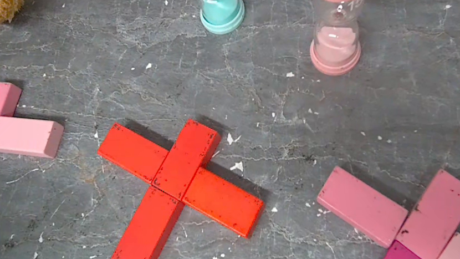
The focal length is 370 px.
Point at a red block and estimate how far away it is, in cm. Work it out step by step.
Location: (153, 221)
Edges: (128, 223), (164, 241)
Size in pixels = √((164 - 128)² + (241 - 223)²) = 40 px
Physical size ≈ 3.3 cm
Depth = focal length · physical size / size in pixels = 370 · 3.3 / 40 = 30.5 cm
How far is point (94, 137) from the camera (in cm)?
34.1
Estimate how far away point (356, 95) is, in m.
0.316
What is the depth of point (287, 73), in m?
0.333
